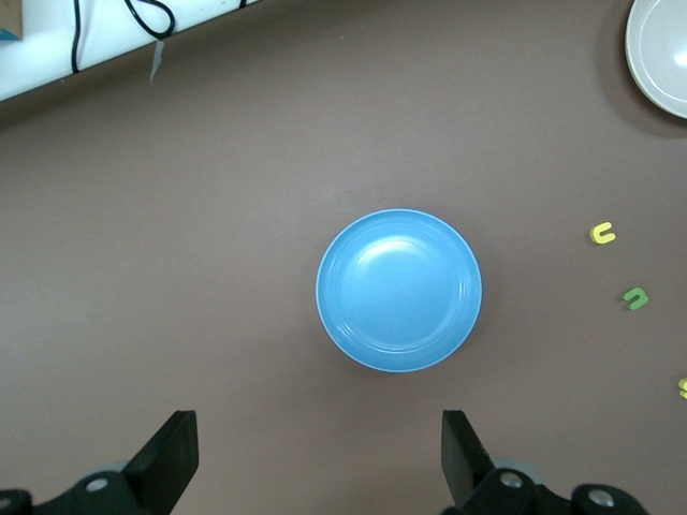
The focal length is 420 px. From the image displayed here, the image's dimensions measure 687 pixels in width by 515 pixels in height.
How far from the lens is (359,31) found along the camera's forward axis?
51.0cm

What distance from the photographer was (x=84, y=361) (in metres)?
0.55

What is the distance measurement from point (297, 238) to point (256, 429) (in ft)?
0.84

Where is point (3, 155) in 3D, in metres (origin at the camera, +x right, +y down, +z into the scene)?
(-0.450, -0.141, 0.541)

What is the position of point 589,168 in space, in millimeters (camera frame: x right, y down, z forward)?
(297, -114, 505)

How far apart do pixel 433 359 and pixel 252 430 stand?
25.4cm

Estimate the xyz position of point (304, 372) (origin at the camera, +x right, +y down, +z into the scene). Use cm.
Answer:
(-5.5, 14.3, 53.8)

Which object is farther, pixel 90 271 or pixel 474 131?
pixel 90 271

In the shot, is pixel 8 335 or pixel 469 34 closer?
pixel 469 34

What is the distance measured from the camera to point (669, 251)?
0.51m

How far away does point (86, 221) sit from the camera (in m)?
0.54

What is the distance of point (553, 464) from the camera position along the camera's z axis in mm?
528

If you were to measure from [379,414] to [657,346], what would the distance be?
1.174 ft

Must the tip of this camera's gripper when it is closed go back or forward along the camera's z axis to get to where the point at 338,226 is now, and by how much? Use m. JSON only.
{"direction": "forward", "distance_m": 0.360}

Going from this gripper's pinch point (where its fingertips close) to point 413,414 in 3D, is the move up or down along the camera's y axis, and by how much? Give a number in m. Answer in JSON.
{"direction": "down", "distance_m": 0.134}

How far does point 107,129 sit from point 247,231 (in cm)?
22.5

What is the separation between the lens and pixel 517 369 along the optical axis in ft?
1.72

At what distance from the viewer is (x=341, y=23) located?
51.1 cm

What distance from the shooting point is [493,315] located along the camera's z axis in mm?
522

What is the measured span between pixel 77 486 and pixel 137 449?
536 millimetres

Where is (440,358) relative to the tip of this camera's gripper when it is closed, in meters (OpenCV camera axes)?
(0.124, 0.055, 0.339)

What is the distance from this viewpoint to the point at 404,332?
1.711 ft

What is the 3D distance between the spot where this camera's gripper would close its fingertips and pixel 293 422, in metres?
0.41

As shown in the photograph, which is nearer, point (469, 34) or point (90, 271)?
point (469, 34)

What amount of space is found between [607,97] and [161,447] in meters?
0.59
